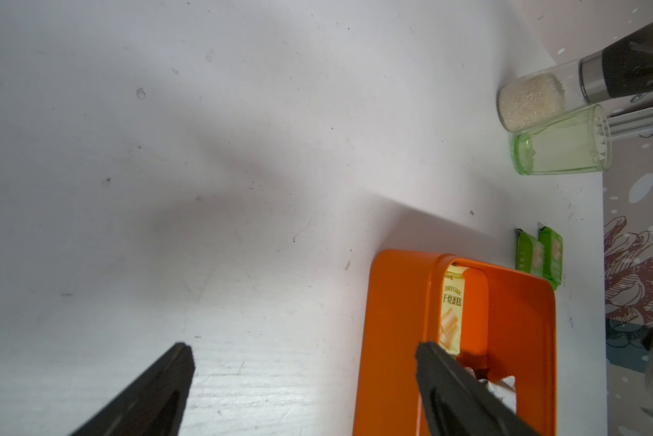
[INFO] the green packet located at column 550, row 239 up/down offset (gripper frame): Down by 103 mm
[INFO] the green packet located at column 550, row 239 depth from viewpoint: 352 mm
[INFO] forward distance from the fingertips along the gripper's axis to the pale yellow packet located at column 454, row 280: 114 mm
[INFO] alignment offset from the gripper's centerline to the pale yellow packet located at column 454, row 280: Right by 138 mm, then down by 67 mm
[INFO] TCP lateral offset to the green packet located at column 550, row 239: Right by 354 mm
